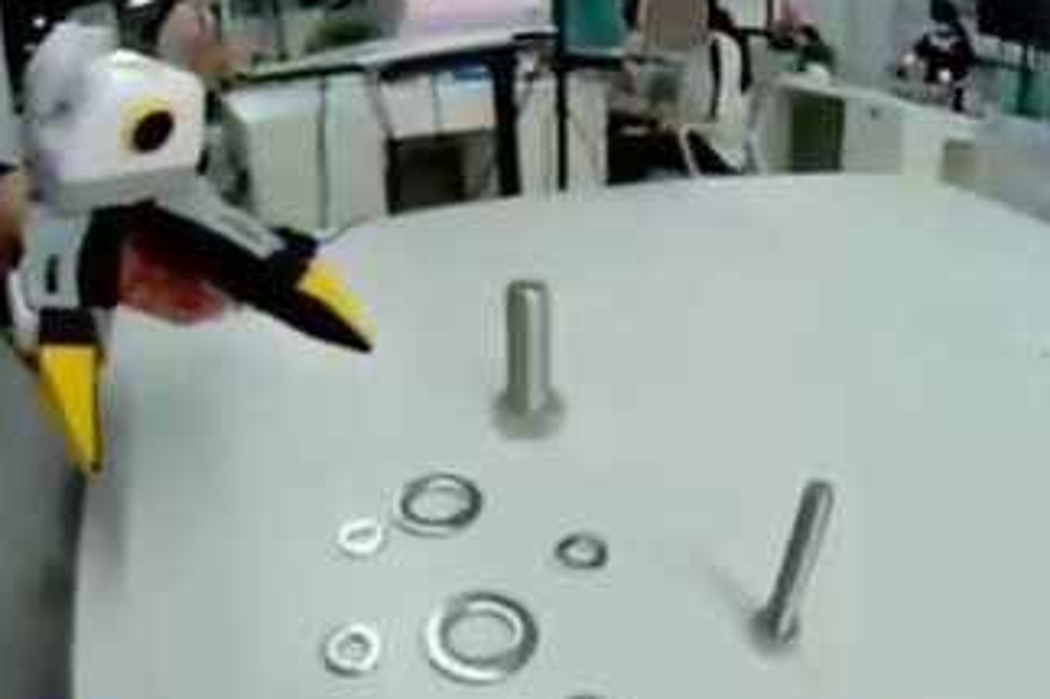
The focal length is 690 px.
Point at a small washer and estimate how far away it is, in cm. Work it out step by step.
Pixel: (440, 502)
Endpoints: (394, 505), (482, 505)
Size in the image = 482 − 394 = 88 px
Physical size ≈ 3.5 cm
Depth = focal length × physical size / size in the image = 690 × 3.5 / 88 = 27.4 cm
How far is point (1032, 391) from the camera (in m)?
0.33
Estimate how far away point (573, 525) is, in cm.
26.2
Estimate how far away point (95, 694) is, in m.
0.20
